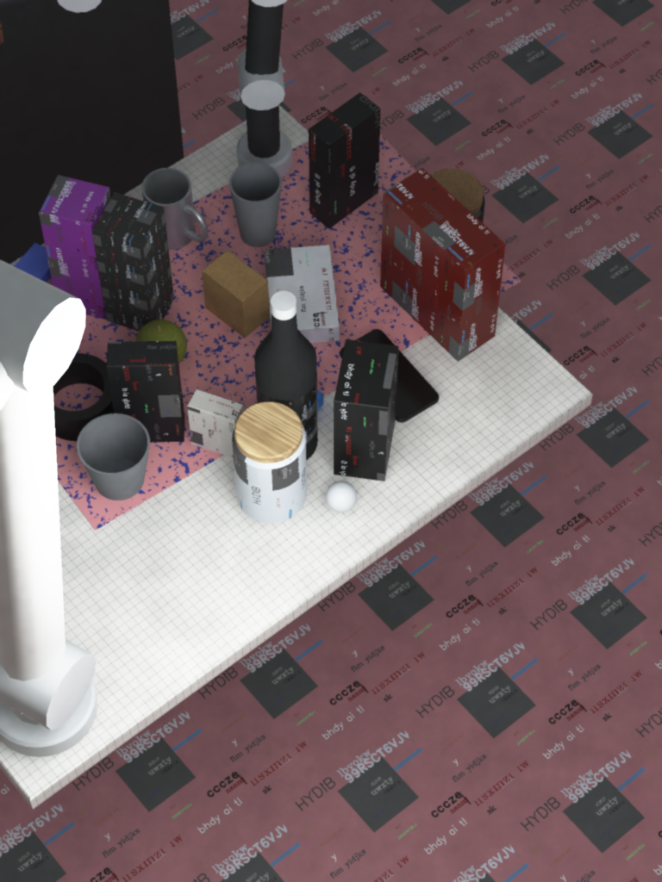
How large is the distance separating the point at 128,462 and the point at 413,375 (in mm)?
391

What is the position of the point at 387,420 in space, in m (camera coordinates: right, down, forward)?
(0.069, -0.025, 2.436)

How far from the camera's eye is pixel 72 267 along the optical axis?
2.61 m

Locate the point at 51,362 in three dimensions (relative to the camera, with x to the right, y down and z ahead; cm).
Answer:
(-25.9, -7.3, 184.8)

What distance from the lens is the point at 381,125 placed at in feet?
12.24

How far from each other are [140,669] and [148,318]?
19.61 inches

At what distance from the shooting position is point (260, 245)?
2756mm

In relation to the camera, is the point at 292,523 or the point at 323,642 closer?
the point at 292,523

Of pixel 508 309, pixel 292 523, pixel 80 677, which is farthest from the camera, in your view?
pixel 508 309

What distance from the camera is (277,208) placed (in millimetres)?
2711

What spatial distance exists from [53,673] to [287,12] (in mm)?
1992

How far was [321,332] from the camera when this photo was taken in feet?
8.71

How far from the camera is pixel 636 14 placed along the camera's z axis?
3.88 m

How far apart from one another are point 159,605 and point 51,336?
0.70 metres

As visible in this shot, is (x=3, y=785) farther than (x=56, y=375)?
Yes

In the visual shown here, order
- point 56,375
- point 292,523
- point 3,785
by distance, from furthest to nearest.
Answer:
point 3,785, point 292,523, point 56,375

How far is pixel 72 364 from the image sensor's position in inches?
102.35

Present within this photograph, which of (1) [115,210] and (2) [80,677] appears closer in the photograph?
(2) [80,677]

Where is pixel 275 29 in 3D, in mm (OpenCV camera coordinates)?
(-72, -535, 2599)

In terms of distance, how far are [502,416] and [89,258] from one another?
57.4 centimetres

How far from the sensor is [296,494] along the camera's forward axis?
2485mm

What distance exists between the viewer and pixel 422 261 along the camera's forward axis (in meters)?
2.57

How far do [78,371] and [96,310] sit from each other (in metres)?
0.11
